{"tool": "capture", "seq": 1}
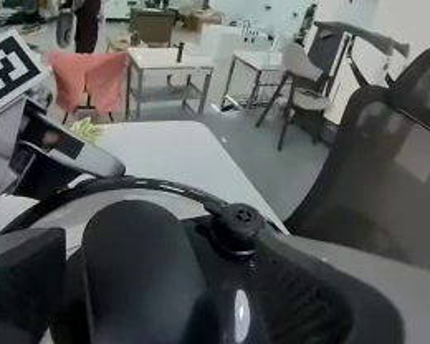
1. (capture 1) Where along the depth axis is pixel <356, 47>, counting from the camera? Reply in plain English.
The camera is separated from pixel <356, 47> by 6 feet.
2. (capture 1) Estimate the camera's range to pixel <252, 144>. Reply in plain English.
The camera sees pixel <252, 144> at a depth of 7 feet.
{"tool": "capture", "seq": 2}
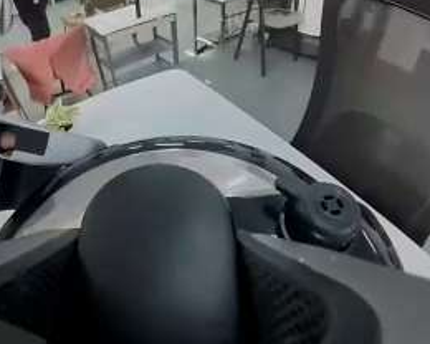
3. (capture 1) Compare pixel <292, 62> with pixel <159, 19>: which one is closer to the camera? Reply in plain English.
Of the two, pixel <292, 62> and pixel <159, 19>, the one nearest the camera is pixel <292, 62>.
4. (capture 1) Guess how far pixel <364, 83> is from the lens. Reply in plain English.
Pixel <364, 83> appears at a camera distance of 7 feet.
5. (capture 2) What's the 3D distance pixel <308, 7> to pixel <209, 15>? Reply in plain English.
Straight-line distance, pixel <308, 7> to pixel <209, 15>: 4 feet.
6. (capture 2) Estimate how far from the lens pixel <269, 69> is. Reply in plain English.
Pixel <269, 69> appears at a camera distance of 7 feet.
